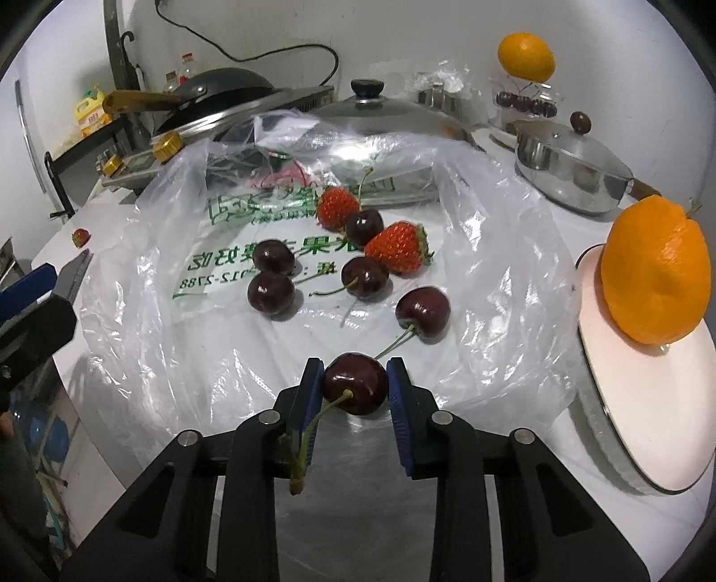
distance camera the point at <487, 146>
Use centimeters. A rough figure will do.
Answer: I'd say 36 centimeters.
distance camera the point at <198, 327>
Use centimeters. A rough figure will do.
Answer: I'd say 16 centimeters.
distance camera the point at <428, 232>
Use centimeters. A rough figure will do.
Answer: I'd say 20 centimeters.
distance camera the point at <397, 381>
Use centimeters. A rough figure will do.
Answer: I'd say 10 centimeters.
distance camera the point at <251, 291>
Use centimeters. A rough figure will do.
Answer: I'd say 15 centimeters.
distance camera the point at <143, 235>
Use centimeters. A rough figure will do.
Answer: I'd say 14 centimeters.
